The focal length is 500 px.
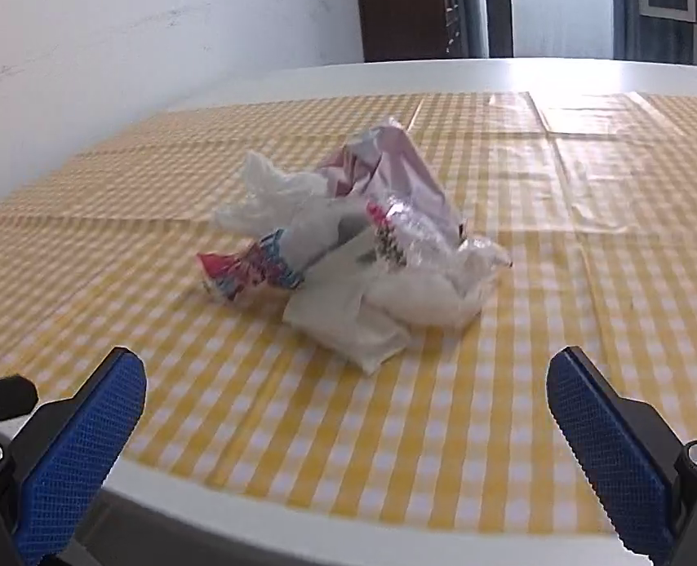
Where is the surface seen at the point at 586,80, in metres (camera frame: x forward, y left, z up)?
(0.836, -0.465, 0.380)

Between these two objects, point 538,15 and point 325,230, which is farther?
point 538,15

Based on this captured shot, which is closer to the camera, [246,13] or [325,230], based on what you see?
[325,230]

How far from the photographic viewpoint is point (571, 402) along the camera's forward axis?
102mm

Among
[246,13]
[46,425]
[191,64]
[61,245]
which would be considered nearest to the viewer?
[46,425]

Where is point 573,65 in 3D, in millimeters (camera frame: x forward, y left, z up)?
(970, -511, 475)

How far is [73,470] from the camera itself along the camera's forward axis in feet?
0.257

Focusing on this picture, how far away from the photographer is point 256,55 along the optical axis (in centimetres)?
144.7

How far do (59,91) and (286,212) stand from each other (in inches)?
29.27

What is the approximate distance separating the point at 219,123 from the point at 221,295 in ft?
1.835

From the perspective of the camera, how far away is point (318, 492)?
0.719ft

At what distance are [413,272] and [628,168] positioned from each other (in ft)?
1.170

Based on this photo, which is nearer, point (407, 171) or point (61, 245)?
point (407, 171)

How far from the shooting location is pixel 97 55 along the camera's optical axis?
0.851 meters

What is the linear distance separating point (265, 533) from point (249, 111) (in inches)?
31.74

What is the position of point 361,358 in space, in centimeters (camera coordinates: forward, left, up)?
(28.8, -0.8, -4.4)

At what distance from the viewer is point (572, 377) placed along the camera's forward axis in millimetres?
102

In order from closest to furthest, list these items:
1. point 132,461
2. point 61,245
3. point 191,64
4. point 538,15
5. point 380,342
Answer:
1. point 132,461
2. point 380,342
3. point 61,245
4. point 191,64
5. point 538,15

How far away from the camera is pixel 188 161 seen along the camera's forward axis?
2.181ft

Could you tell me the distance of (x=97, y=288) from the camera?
0.392 metres

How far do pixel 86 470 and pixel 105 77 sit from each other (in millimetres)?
1023

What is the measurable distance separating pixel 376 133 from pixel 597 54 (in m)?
3.611

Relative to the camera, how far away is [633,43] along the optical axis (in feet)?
8.632
